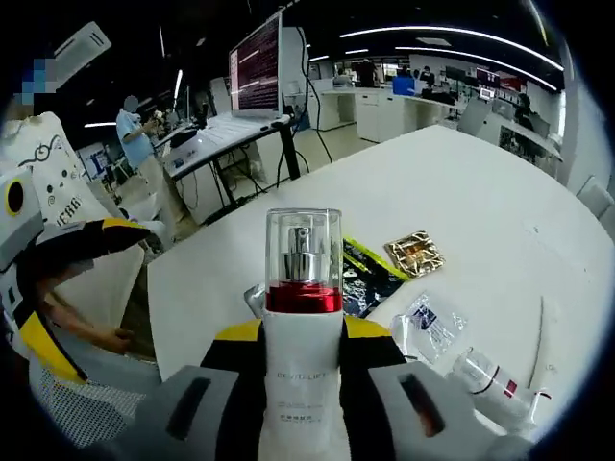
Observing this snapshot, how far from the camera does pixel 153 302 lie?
245 millimetres

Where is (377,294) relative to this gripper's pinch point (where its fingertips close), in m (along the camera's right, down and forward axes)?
(0.069, 0.014, 0.078)

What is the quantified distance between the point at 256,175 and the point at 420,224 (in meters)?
2.077

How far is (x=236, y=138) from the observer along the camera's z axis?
34.8 centimetres

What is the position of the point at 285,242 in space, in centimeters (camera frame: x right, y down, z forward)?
(-0.9, 0.5, 9.5)

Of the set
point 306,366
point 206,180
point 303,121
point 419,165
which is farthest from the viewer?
point 303,121

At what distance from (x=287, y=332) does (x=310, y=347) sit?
13 millimetres

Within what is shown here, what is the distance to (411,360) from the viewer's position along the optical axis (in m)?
0.124

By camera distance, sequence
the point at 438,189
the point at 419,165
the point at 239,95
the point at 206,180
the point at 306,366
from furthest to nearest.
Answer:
the point at 206,180 → the point at 239,95 → the point at 419,165 → the point at 438,189 → the point at 306,366

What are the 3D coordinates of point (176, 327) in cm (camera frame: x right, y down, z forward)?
(-17.0, 12.8, 20.9)

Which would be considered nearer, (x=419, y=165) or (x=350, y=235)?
(x=350, y=235)

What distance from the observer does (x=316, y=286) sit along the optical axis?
0.090m

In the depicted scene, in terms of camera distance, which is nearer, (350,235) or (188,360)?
(188,360)

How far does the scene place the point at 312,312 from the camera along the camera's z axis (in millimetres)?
88

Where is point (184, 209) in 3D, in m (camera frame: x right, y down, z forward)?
(-1.298, -0.237, 1.932)

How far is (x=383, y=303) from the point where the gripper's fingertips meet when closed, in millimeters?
106

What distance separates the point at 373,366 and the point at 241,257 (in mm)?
258

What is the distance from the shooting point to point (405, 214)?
0.298 metres

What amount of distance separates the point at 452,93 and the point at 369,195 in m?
5.797

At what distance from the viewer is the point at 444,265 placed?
0.214 meters

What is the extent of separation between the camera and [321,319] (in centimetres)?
8.7

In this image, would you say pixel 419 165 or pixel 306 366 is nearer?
pixel 306 366

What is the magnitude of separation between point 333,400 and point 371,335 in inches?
1.62

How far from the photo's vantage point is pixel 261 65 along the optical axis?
13.43 inches

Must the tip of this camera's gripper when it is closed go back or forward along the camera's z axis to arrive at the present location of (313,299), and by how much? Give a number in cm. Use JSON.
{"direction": "back", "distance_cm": 3.9}

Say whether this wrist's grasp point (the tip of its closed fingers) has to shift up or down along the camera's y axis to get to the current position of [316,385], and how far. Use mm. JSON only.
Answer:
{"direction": "down", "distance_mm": 19}

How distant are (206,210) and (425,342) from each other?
6.437ft
